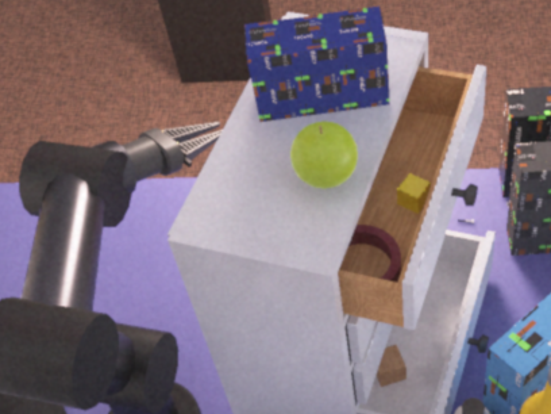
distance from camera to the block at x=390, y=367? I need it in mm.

1309

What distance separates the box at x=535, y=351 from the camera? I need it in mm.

1130

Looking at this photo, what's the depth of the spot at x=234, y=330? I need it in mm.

1120

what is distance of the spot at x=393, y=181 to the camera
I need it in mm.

1157

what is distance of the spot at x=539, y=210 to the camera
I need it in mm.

1384

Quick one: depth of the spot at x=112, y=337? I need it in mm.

1040

